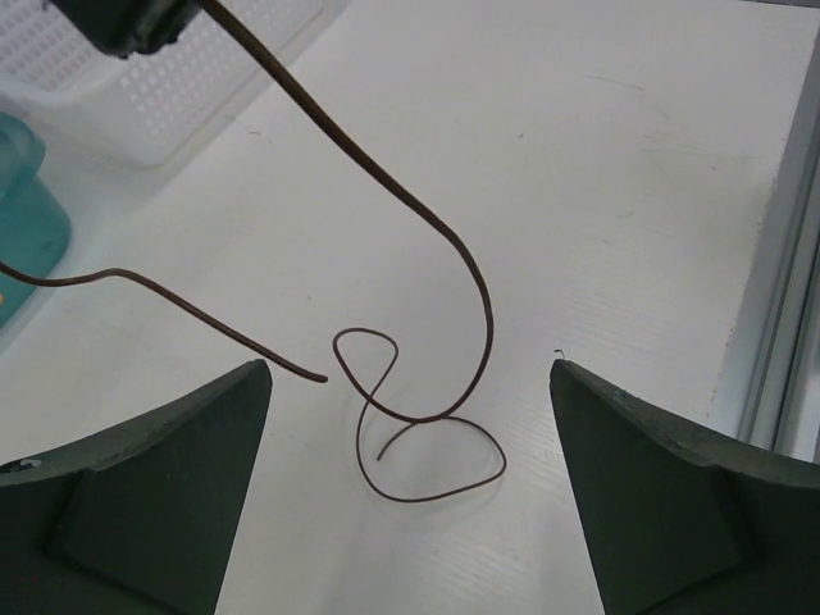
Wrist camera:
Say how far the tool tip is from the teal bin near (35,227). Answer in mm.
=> about 376 mm
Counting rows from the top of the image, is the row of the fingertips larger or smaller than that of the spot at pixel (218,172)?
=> larger
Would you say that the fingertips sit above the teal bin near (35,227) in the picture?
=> no
